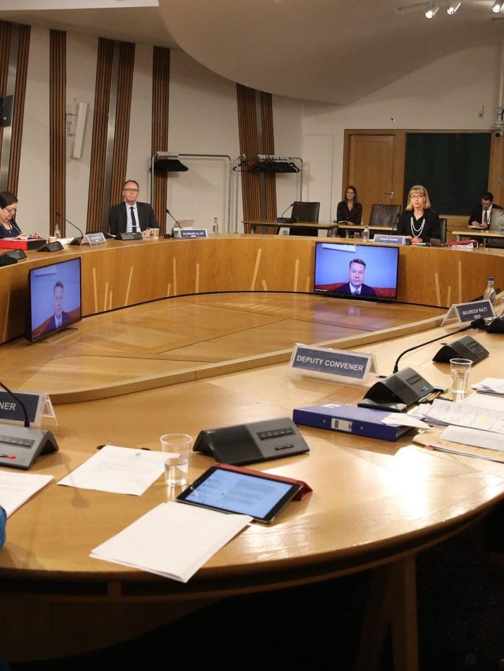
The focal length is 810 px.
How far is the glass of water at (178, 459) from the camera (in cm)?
177.2
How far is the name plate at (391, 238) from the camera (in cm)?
725.4
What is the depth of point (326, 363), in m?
2.71
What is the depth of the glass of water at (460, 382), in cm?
252.9
